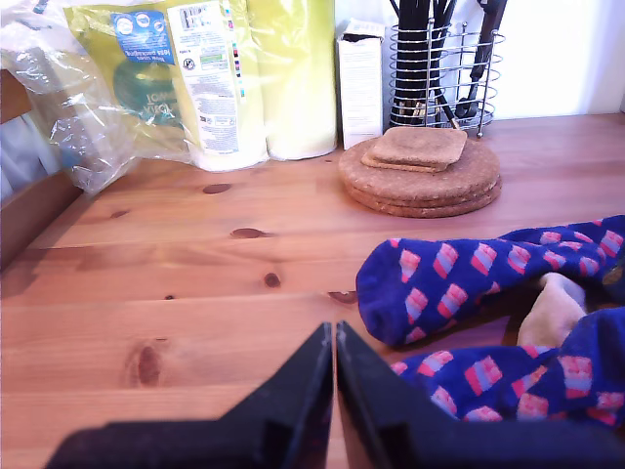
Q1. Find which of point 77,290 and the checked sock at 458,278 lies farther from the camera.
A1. point 77,290

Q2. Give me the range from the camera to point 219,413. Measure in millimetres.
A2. 279 millimetres

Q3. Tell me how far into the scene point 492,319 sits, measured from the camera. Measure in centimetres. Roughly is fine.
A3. 33 centimetres

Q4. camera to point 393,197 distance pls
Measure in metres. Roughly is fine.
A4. 0.46 metres

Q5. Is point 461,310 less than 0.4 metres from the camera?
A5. yes

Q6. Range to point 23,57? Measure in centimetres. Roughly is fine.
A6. 49 centimetres

